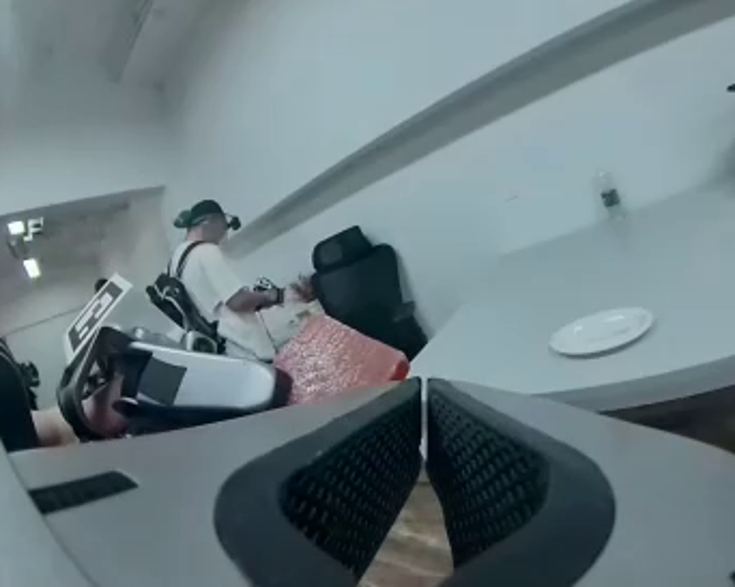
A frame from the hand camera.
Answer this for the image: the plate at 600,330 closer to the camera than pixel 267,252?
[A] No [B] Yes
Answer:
B
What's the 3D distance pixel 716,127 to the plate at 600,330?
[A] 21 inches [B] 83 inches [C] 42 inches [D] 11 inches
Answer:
C
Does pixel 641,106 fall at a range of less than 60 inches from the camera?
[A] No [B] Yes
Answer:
B
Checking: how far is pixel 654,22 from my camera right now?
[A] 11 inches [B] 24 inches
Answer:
B
